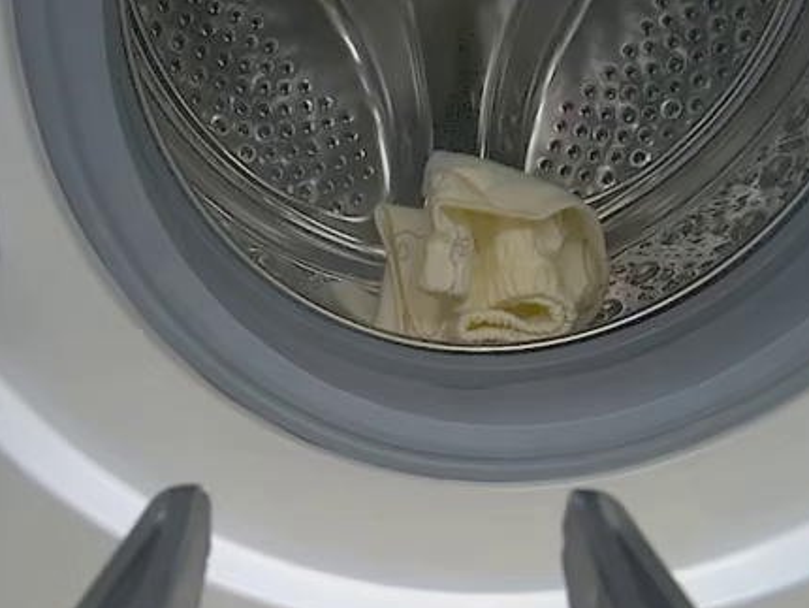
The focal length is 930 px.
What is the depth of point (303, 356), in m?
0.37
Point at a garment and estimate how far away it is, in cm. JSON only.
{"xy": [497, 260], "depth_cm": 45.5}
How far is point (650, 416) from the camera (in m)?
0.37
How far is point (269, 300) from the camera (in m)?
0.38
